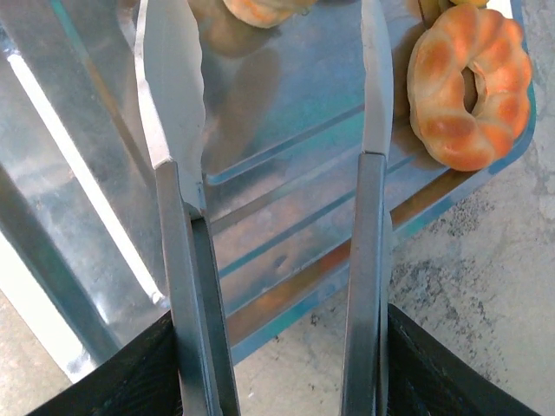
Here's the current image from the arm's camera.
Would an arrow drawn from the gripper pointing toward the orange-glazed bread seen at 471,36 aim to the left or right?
right
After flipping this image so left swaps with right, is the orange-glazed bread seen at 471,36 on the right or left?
left
